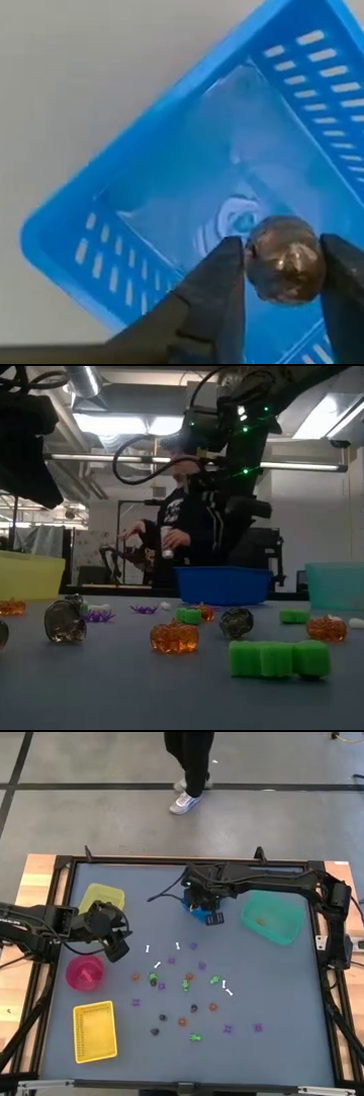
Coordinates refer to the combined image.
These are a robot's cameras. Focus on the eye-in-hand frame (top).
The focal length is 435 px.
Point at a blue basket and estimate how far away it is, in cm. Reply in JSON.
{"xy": [347, 107], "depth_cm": 15.8}
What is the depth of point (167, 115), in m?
0.116
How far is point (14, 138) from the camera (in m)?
0.157
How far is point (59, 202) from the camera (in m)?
0.112
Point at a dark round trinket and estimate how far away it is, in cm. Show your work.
Pixel: (281, 260)
Edge pixels: (285, 215), (285, 304)
Apparent size = 304 - 215 = 89 px
True size ≈ 2.1 cm
Depth = focal length × true size / apparent size = 435 × 2.1 / 89 = 10.3 cm
